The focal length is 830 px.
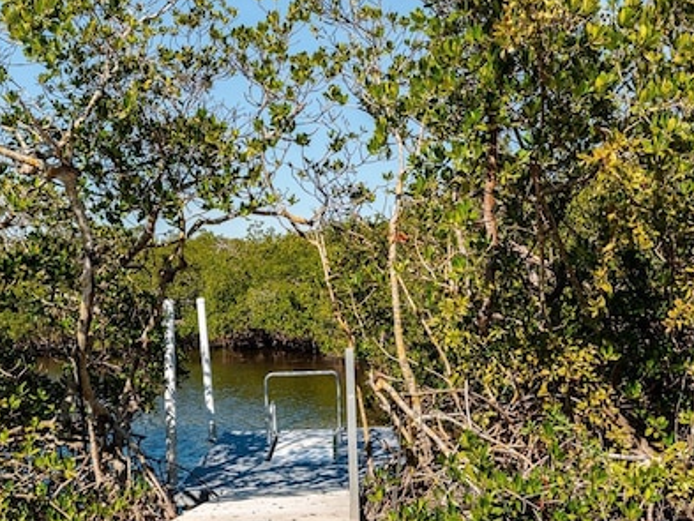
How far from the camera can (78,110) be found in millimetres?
6906

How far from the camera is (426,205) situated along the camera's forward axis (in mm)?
6597

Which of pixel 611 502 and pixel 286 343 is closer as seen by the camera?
pixel 611 502

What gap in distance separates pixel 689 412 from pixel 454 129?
8.00 feet

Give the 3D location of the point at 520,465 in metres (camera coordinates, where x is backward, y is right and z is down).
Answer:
(-5.92, 1.23, 1.46)

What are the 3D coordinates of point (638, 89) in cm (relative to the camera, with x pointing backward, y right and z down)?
(-502, 176, -103)

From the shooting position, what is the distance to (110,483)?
7.11 m

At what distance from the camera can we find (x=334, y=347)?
12.3 metres

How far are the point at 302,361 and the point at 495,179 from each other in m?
23.3

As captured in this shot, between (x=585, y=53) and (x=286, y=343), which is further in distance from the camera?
(x=286, y=343)

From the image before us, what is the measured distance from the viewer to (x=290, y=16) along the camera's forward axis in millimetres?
7454

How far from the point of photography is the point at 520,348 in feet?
19.1

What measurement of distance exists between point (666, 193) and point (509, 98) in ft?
3.77

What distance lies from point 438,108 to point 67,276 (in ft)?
12.7

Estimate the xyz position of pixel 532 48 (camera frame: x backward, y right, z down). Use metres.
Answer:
(-4.75, 1.06, -1.21)

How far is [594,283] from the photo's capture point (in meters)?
5.94

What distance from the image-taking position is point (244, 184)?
734 cm

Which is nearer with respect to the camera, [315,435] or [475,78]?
[475,78]

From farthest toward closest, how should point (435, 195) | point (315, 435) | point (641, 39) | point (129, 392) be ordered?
point (315, 435) > point (129, 392) > point (435, 195) > point (641, 39)

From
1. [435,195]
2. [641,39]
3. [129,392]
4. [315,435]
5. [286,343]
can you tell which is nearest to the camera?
[641,39]

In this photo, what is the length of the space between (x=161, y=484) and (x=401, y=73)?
4.37m

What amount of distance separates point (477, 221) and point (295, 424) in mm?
10473

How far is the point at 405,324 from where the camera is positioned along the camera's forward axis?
30.2ft
